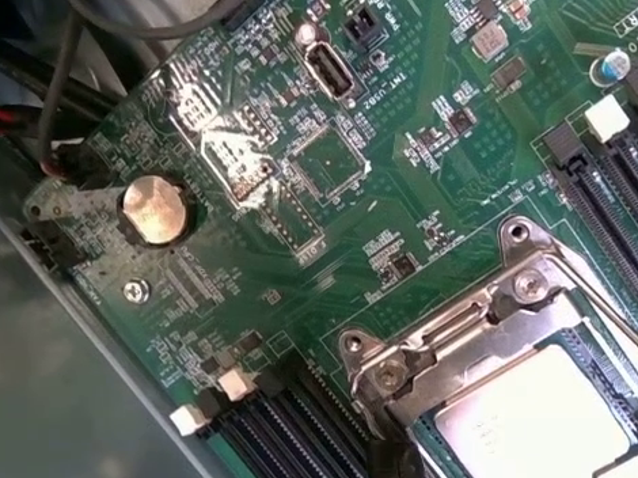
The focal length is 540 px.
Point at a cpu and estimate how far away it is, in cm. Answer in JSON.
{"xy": [535, 418], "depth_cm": 14.7}
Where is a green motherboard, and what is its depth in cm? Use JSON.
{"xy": [327, 166], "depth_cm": 14.8}
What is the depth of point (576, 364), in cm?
14.4
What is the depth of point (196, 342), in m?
0.170
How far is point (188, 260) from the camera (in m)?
0.163
